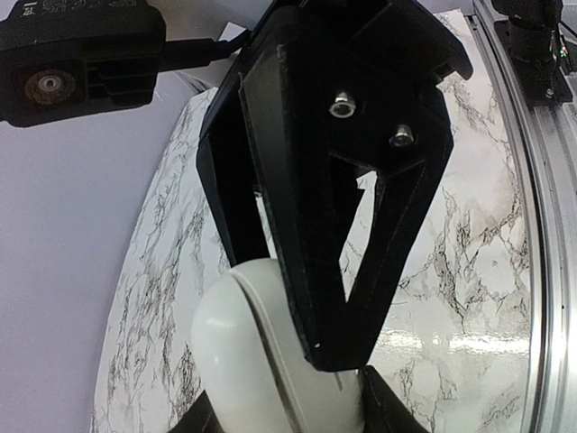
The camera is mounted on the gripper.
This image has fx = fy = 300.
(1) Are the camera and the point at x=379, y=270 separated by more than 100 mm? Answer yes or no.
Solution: no
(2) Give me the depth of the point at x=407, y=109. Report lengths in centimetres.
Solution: Depth: 7.6 cm.
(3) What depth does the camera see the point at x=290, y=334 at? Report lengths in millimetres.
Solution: Roughly 68 mm from the viewpoint.
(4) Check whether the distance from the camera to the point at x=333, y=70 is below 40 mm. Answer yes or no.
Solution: no
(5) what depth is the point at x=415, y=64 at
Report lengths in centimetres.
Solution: About 7.6 cm from the camera.
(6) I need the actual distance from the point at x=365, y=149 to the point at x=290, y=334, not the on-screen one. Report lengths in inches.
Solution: approx 2.1 in
